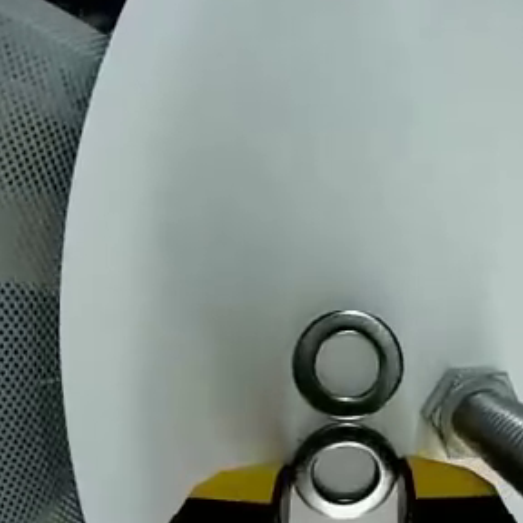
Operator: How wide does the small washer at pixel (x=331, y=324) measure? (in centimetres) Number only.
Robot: 3.6
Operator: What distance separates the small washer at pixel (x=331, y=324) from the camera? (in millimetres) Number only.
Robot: 126
